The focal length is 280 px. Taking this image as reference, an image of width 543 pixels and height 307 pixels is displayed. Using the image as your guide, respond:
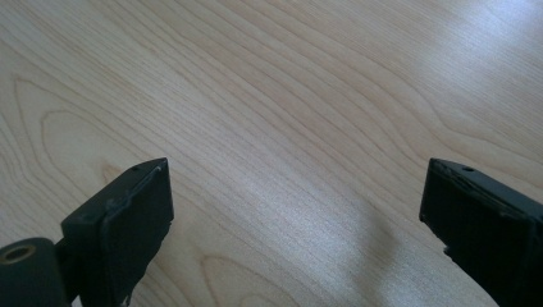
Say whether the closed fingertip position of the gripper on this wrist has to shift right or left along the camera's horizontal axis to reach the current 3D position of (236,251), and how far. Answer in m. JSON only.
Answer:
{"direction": "left", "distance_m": 0.022}

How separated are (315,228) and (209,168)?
51 millimetres

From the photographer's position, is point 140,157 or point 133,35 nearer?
point 140,157

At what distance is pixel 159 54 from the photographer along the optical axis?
0.487 ft

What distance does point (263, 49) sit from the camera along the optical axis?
154 millimetres

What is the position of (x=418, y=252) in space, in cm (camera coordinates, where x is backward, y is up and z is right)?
(-10.9, -3.9, 5.8)

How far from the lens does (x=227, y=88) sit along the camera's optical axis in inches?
5.52

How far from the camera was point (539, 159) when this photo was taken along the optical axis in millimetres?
132

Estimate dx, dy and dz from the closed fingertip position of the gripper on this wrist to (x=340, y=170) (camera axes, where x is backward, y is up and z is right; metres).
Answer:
(-0.011, -0.001, 0.022)

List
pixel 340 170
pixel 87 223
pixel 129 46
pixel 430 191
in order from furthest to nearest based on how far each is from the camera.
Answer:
1. pixel 129 46
2. pixel 340 170
3. pixel 430 191
4. pixel 87 223

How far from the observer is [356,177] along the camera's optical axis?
0.122 meters

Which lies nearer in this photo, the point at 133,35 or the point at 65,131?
the point at 65,131

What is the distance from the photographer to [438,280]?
0.105 m

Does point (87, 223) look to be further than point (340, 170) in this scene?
No

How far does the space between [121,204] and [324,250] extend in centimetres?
7.5

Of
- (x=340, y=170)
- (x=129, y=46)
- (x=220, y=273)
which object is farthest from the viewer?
(x=129, y=46)

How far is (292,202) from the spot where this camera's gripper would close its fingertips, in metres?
0.014

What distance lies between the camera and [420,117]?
13.9cm

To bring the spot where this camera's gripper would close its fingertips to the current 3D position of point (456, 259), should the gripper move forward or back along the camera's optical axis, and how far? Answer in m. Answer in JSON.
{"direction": "back", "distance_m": 0.039}

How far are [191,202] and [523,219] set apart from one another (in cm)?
10.1

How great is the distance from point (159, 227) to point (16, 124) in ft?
0.322

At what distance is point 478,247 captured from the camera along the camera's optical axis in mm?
66

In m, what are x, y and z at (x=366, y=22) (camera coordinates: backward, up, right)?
(-0.170, 0.080, 0.059)

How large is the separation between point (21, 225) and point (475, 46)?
24.4cm

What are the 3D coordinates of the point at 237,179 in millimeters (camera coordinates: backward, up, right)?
(-118, -11, -14)

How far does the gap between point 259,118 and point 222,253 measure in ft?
0.207

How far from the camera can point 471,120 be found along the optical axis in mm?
140
